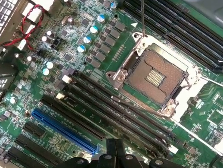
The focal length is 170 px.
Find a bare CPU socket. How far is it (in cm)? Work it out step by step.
Pixel: (155, 77)
Opposite edges: (135, 64), (174, 91)
Span in the image = √((174 − 135)² + (91 − 64)²) = 47 px
Real span ≈ 5.8 cm
Depth = focal length × real span / span in the image = 170 × 5.8 / 47 = 21.0 cm
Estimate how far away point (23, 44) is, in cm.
19.0
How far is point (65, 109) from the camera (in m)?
0.203
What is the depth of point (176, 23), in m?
0.195
